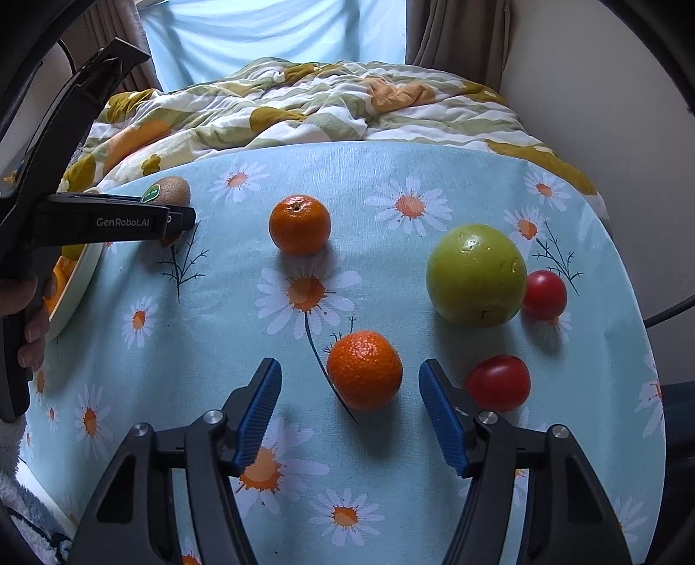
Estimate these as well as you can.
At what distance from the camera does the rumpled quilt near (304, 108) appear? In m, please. Estimated at 0.605 m.
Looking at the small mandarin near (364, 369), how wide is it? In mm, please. About 29 mm, judging by the image.
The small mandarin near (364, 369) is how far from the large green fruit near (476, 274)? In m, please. Somewhere around 0.062 m.
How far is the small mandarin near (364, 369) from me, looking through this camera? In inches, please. The depth is 3.9 in.
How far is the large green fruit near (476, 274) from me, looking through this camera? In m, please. Around 0.106 m.
